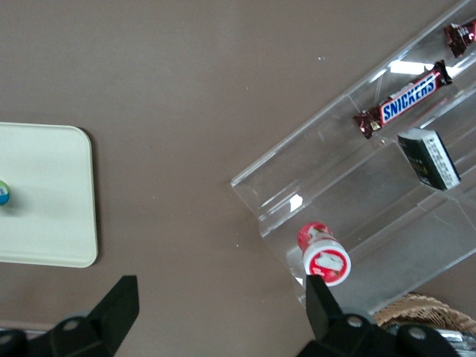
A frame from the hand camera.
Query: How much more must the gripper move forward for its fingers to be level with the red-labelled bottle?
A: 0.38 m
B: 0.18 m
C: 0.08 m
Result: B
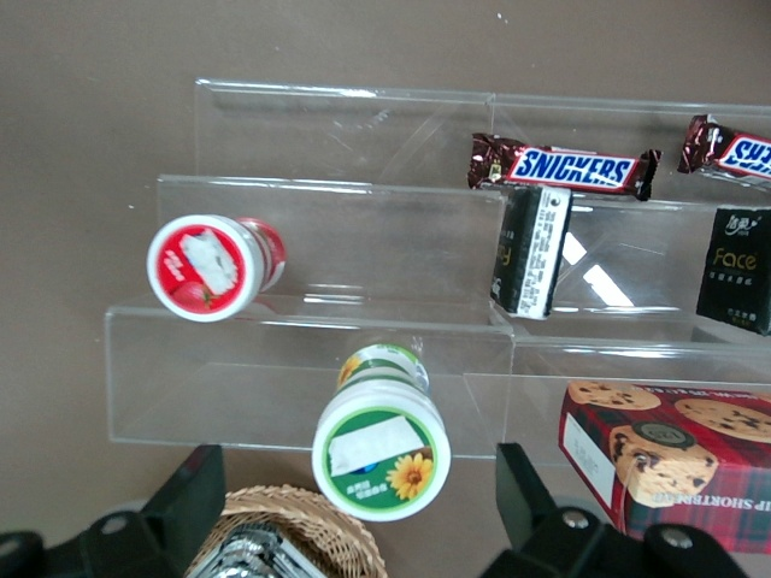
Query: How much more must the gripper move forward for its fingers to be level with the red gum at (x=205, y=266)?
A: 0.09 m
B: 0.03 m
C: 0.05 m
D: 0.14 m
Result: A
